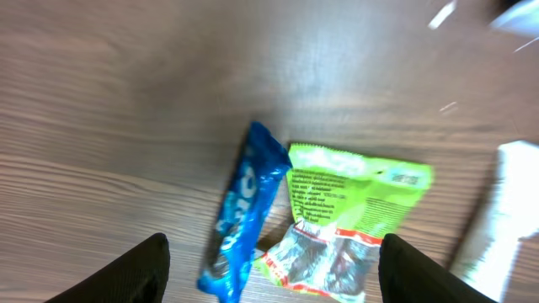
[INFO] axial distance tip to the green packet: 14.0 cm
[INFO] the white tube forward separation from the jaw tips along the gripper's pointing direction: 16.0 cm
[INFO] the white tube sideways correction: 25.7 cm right
